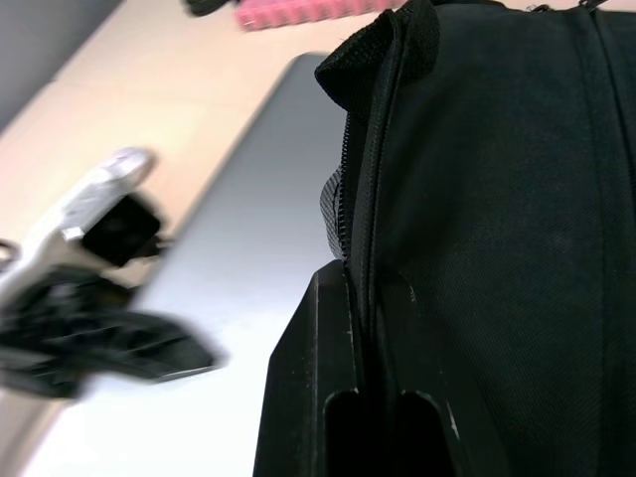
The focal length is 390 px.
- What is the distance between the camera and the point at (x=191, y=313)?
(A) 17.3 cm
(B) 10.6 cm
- A
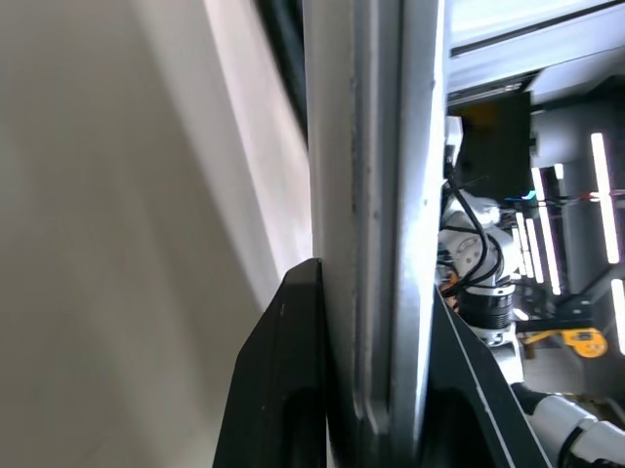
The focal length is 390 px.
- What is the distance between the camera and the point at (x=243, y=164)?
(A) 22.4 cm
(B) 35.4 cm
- A
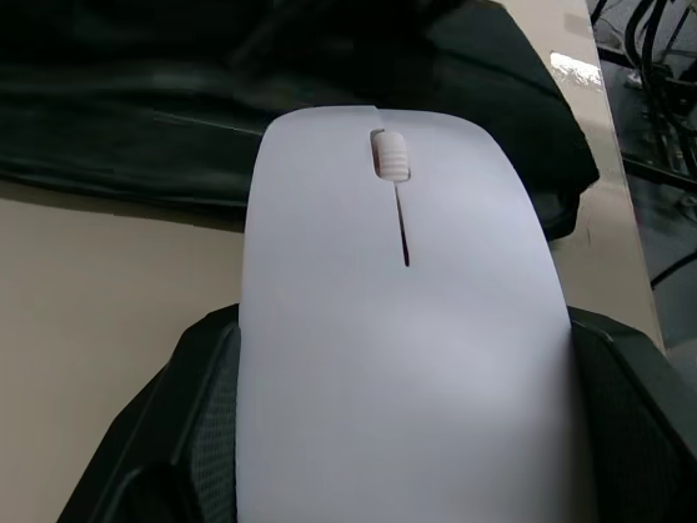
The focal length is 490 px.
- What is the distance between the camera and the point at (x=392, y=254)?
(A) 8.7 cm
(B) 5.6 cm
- A
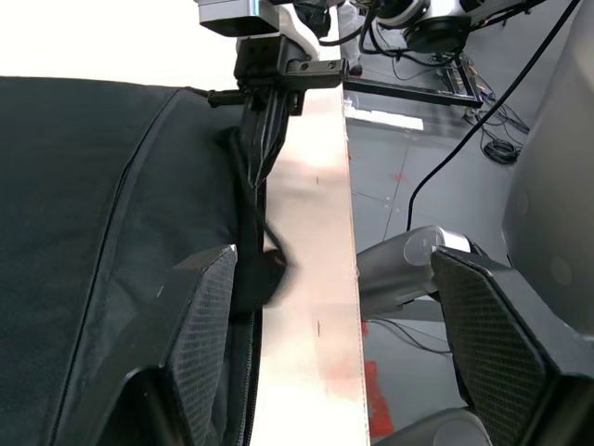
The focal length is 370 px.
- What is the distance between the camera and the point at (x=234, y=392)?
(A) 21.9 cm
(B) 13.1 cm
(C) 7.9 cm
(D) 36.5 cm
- A
